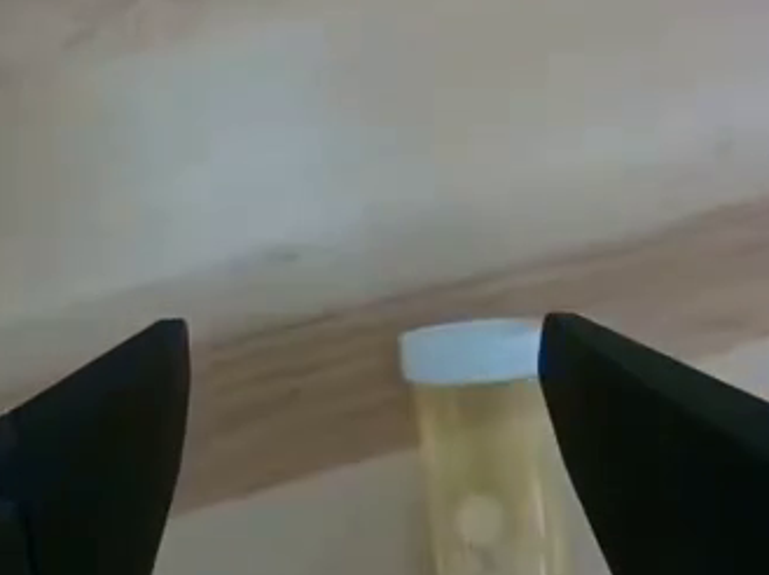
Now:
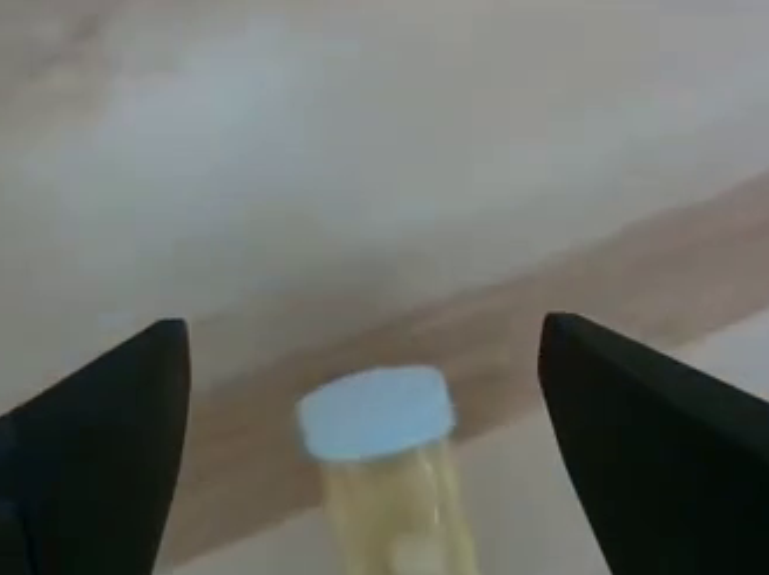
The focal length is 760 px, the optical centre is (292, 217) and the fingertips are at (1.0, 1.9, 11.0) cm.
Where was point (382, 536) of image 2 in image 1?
[458, 491]
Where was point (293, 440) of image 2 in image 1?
[391, 376]
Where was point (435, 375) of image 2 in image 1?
[529, 325]
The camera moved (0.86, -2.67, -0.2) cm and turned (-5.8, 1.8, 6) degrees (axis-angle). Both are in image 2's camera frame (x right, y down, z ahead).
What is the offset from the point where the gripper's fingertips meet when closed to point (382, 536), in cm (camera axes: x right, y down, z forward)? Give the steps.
Same point in image 1: (458, 491)
Lens distortion: small
Without the rotation = (458, 491) rotated by (5.8, -1.8, -6) degrees = (451, 389)
Parallax in y = 389 − 536 = -147 px
Pixels from centre = 389 − 217 = 172 px
Depth = (focal length × move down − pixels from centre × move ahead) ÷ parallax = (760 × (-2.67) − 172 × (-0.2)) ÷ (-147) = (-2029.2 − (-34.4)) ÷ (-147) = -1994.8 ÷ (-147) = 13.6 cm
Right of the camera = (x − centre x) × depth ÷ focal length = (382 − 292) × 13.6 ÷ 760 = 1.6 cm
Down from the camera = (y − centre y) × depth ÷ focal length = (536 − 217) × 13.6 ÷ 760 = 5.7 cm
From the fingertips = (right, down, depth) − fingertips = (1.6, 5.7, 13.6) − (1.0, 1.9, 11.0) = (0.6, 3.8, 2.6) cm
Would closing now pinch that exact spot? no
